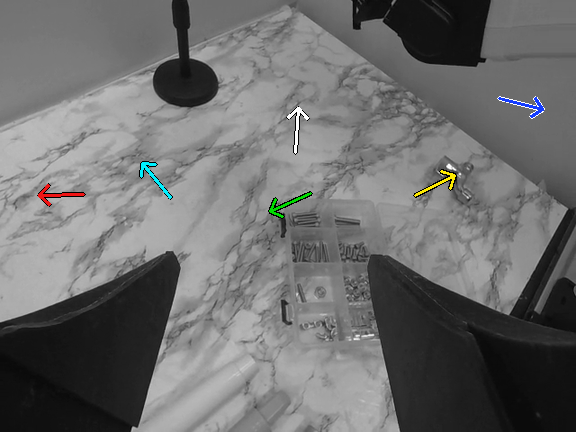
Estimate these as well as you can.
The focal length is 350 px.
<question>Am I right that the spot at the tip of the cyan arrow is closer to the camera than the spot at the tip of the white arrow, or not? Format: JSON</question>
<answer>{"estimate": true}</answer>
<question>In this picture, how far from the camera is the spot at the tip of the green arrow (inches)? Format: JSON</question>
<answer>{"estimate_in": 20.6}</answer>
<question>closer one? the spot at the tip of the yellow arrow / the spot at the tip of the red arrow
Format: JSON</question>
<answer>{"estimate": "spot at the tip of the red arrow"}</answer>
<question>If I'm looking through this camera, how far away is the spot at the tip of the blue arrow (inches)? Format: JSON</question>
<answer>{"estimate_in": 24.0}</answer>
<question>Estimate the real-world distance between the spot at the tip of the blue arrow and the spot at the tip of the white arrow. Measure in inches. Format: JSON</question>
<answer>{"estimate_in": 16.8}</answer>
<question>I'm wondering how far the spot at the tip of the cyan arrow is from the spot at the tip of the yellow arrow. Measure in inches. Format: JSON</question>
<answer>{"estimate_in": 20.2}</answer>
